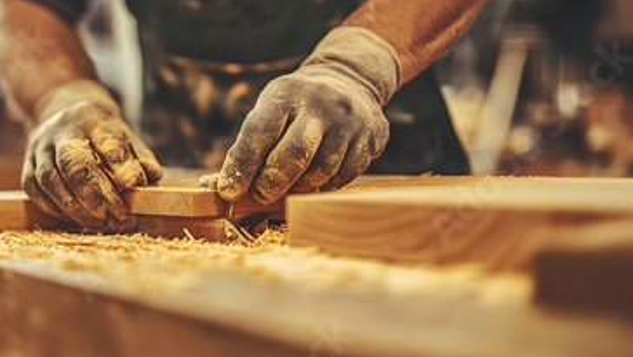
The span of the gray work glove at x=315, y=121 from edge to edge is 114 millimeters.
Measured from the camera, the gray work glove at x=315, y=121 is 833 millimeters away.
